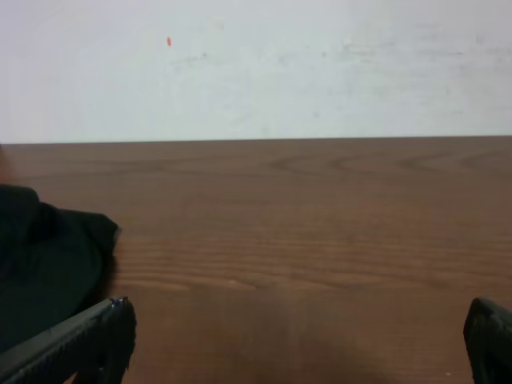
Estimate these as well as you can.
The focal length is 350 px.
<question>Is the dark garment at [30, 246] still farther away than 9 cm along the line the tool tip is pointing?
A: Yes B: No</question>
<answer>A</answer>
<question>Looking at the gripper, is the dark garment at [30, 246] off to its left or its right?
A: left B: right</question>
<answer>A</answer>
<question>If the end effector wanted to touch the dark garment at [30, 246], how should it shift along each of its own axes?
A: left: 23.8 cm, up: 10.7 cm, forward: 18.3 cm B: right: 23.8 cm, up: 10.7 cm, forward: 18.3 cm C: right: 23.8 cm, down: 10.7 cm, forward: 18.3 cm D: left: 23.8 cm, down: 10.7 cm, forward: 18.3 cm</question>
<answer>D</answer>
